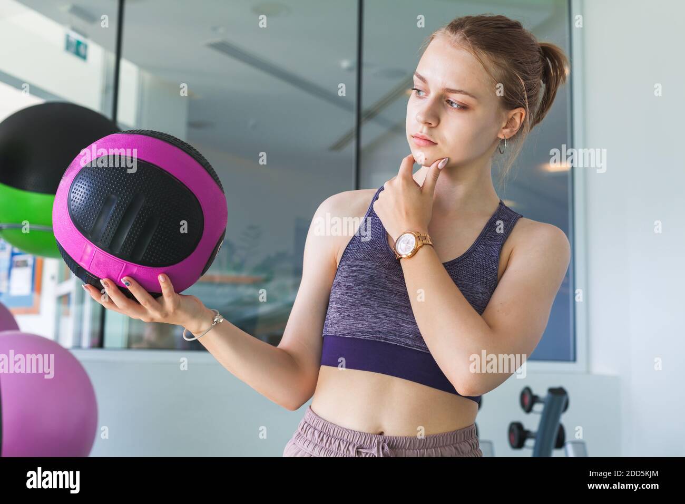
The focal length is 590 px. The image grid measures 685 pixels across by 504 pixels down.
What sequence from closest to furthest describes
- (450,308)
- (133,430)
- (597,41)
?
1. (450,308)
2. (133,430)
3. (597,41)

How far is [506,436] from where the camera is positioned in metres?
3.13

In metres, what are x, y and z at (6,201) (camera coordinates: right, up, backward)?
(-1.09, 0.16, -1.93)

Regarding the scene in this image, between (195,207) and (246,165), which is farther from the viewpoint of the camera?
(246,165)

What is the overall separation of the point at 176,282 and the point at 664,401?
2744 mm

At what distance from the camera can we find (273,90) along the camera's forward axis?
148 inches

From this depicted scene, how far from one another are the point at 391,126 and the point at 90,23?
2025mm

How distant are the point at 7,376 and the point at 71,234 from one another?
3.87 ft

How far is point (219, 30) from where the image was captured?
149 inches

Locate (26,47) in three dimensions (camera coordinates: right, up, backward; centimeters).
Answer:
(-198, 128, -371)

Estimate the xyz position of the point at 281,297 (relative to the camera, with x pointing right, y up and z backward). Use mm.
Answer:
(-365, -271, -3527)

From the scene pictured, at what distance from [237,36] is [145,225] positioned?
3191 mm

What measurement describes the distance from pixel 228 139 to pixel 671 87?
8.03 ft

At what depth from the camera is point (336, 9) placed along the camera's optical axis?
148 inches

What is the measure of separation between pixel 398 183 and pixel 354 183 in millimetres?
2638

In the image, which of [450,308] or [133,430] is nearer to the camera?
[450,308]

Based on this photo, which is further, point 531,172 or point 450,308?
point 531,172

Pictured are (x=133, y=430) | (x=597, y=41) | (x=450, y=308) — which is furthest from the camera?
(x=597, y=41)

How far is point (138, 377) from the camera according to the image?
303cm

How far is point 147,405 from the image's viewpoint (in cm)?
300

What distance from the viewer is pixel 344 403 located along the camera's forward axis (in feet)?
3.24

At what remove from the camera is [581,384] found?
323 cm
